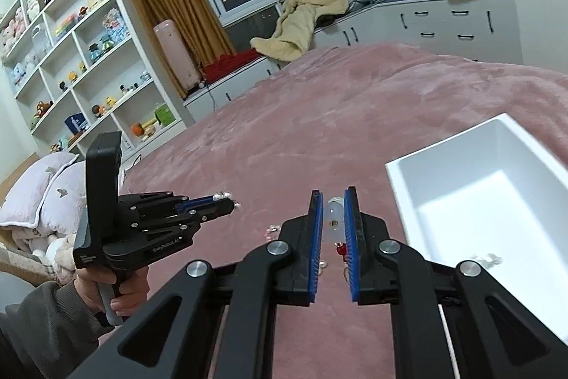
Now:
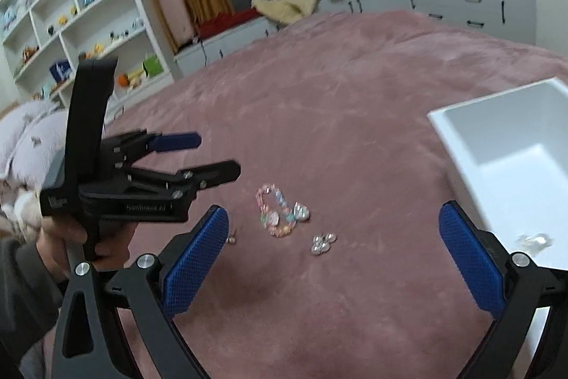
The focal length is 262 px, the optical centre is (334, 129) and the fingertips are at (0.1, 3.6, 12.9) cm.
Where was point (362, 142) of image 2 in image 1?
[349, 183]
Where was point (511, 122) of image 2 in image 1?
[467, 158]
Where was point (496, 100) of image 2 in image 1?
[449, 143]
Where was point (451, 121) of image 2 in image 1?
[401, 171]
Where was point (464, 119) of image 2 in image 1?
[416, 165]
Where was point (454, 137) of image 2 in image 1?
[402, 184]
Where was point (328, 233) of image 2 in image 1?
[321, 260]
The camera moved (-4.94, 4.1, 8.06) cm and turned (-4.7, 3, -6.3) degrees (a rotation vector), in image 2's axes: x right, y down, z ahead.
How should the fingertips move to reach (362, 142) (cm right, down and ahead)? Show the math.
Same point in image 1: (349, 183)
Lens distortion: small
Corrected for the turn = (349, 183) rotated by (4.7, -3, 6.3) degrees = (330, 161)
Disparity in x = 330 - 362 = -32 px
Pixels from centre = 330 - 334 = -4 px
Depth = (focal length * move right - pixels from centre * move ahead) / disparity = (262 * (-4.94) - (-4) * 8.06) / (-32) = (-1294.28 - (-32.24)) / (-32) = -1262.04 / (-32) = 39.4 cm
Right of the camera = (x - centre x) * depth / focal length = (362 - 334) * 39.4 / 262 = 4.2 cm
Down from the camera = (y - centre y) * depth / focal length = (142 - 129) * 39.4 / 262 = 2.0 cm
From the fingertips = (right, down, depth) - fingertips = (4.2, 2.0, 39.4) - (0.1, 3.6, 12.9) = (4.1, -1.6, 26.5) cm
Between the fingers? no
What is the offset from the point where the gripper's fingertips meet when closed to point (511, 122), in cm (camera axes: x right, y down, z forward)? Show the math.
Same point in image 1: (467, 158)
Lens distortion: too large to triangulate
Depth: about 26.3 cm
Right of the camera: about 21.3 cm
Down from the camera: about -0.8 cm
From the fingertips = (right, down, depth) - fingertips = (21.3, -0.8, 26.3) - (0.1, 3.6, 12.9) = (21.2, -4.4, 13.4) cm
Between the fingers? no
